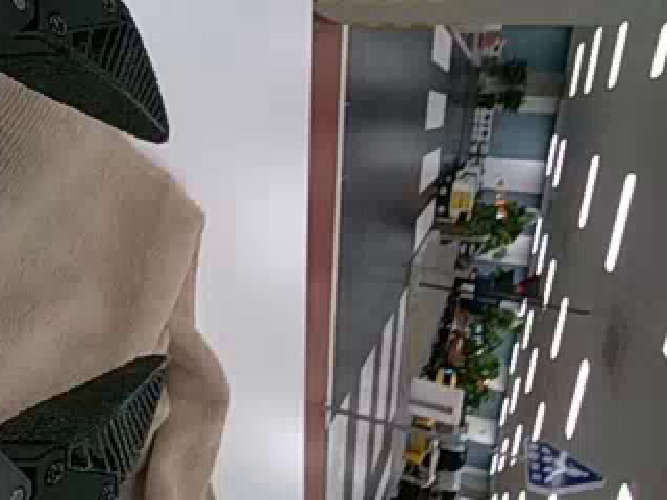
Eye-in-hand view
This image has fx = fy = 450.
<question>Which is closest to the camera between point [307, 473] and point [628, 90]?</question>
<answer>point [307, 473]</answer>
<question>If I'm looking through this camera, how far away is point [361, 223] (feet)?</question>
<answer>12.9</answer>
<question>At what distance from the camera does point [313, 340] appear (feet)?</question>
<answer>10.4</answer>
